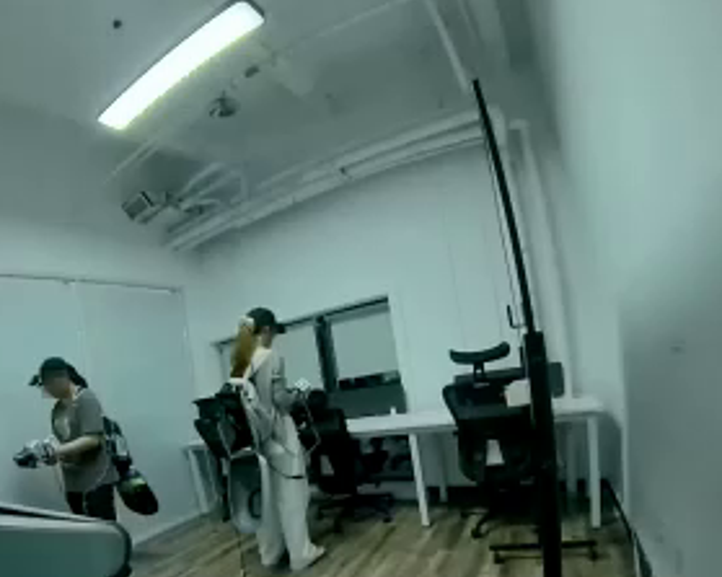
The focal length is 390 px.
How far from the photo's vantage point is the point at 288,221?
4058 millimetres

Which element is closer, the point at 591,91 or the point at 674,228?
the point at 674,228

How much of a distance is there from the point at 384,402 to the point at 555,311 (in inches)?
61.69

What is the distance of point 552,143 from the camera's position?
3.116 m

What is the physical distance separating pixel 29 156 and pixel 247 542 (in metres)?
3.887

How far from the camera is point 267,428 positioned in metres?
1.948

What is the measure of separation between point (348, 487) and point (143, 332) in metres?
2.585

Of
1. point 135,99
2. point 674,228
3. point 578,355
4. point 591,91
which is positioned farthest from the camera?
point 578,355

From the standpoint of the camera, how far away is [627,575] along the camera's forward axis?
127.7 centimetres

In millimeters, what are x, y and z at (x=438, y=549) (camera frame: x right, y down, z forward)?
(487, 1548, 1969)

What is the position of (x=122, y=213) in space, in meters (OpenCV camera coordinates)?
(-2.437, -0.886, 3.839)

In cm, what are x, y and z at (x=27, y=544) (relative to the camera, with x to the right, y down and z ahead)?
(-15.6, 10.5, 11.9)

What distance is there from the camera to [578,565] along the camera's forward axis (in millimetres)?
1478

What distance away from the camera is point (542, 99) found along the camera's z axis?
126.78 inches

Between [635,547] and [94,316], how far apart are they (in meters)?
4.364

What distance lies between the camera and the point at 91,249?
11.167 feet

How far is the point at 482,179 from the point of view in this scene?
3326mm

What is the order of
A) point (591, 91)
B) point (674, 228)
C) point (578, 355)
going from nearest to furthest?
1. point (674, 228)
2. point (591, 91)
3. point (578, 355)

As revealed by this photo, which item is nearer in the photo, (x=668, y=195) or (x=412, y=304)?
(x=668, y=195)

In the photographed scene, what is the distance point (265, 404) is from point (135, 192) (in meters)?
3.272

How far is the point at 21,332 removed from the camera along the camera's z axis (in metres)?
2.582

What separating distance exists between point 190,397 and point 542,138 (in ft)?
13.528

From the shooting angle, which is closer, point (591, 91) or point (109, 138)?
point (591, 91)
